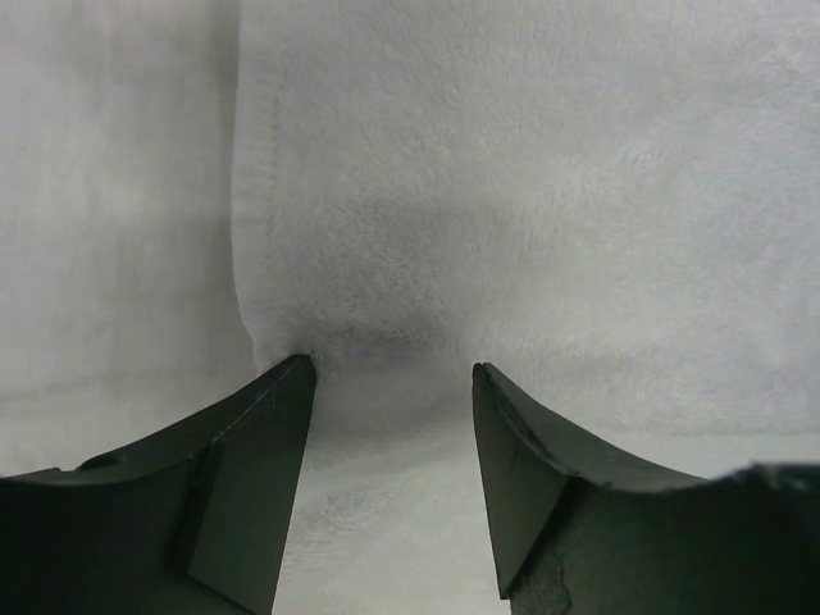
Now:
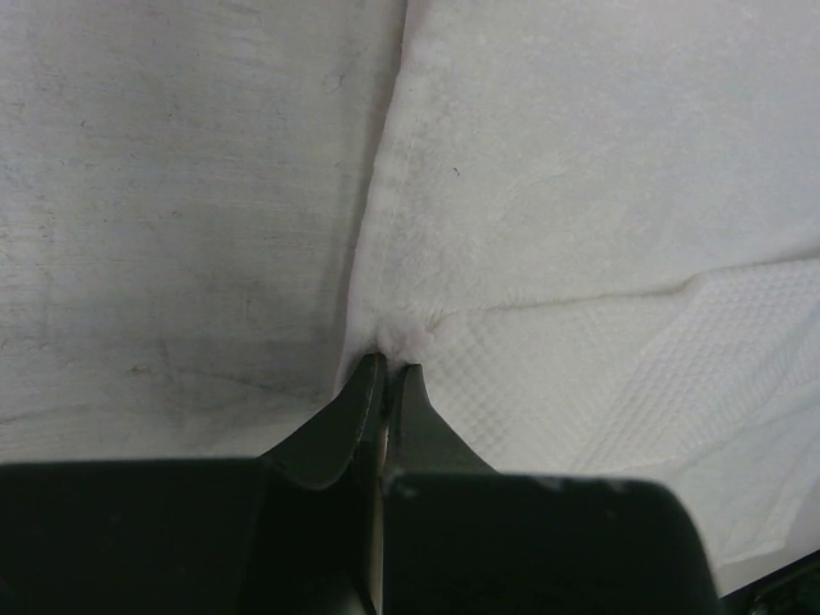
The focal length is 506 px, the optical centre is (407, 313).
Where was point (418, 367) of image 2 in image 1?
moved
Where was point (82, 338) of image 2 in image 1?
out of view
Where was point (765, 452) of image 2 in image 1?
out of view
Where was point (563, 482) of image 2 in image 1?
on the gripper
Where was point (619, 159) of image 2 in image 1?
out of view
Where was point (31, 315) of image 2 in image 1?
out of view
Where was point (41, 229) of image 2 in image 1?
out of view
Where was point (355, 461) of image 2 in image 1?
on the gripper
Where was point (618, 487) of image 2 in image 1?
on the gripper
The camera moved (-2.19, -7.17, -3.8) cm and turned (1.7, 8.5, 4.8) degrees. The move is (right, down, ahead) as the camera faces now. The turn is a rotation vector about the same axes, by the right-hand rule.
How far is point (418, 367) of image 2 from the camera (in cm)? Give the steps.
Match in image 1: it moved, so can't triangulate
Depth ~ 13.6 cm
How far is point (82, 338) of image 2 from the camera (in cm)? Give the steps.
Match in image 1: out of view, so can't triangulate
Depth ~ 11.6 cm
